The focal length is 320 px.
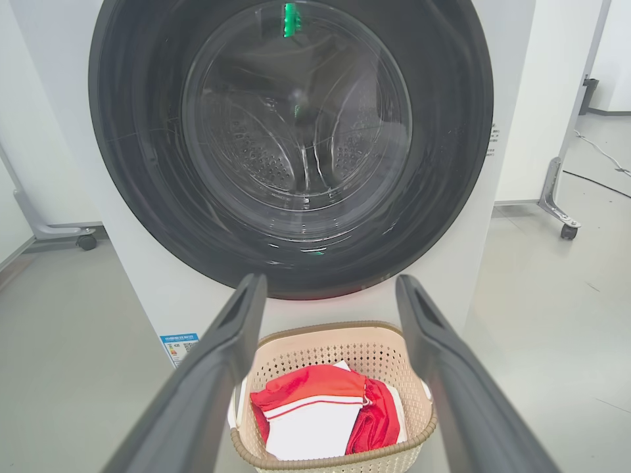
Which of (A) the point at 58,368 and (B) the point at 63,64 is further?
(A) the point at 58,368

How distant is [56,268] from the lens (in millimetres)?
1071

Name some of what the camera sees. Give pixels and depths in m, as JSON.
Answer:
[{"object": "steel drum", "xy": [272, 157], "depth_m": 0.477}]

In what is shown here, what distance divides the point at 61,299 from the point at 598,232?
67.77 inches

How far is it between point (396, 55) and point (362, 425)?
1.644ft

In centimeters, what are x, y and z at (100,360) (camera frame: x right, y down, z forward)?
(-46.7, 27.3, 70.6)

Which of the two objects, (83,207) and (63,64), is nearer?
(63,64)

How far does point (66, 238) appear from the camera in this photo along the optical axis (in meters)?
1.205

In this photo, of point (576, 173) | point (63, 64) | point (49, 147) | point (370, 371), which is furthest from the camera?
point (576, 173)

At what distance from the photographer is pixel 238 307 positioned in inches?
3.57

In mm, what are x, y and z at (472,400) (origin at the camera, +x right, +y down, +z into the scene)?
(30, 32, 58)

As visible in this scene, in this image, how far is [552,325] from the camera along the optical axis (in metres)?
0.694

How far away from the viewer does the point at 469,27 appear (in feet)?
1.062

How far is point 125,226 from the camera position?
18.54 inches

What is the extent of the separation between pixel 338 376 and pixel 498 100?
1.521 feet

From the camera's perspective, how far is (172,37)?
1.189 ft

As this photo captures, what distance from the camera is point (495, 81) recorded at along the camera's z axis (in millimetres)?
393

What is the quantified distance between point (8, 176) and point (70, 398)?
0.819 meters
